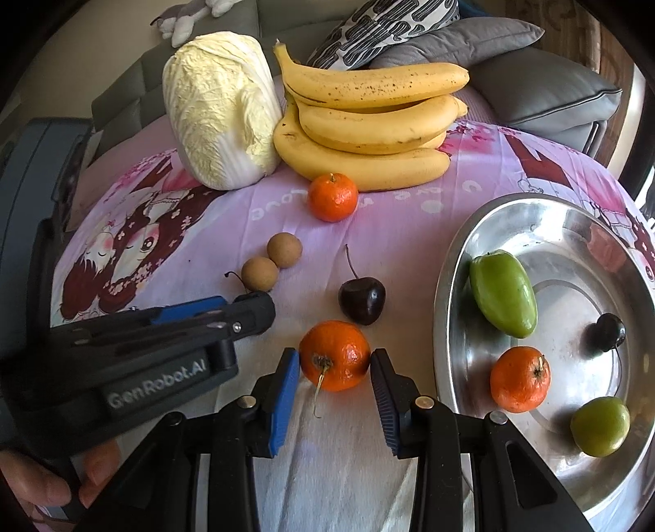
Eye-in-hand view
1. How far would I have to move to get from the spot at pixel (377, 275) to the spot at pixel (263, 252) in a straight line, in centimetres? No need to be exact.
About 9 centimetres.
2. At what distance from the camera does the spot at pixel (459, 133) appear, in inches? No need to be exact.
About 10 inches.
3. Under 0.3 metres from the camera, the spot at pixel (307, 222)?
Yes.
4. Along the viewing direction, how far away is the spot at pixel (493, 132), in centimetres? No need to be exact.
About 25 centimetres.
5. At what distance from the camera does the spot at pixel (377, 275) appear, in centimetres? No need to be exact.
About 16 centimetres.
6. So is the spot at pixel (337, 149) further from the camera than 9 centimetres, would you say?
Yes.
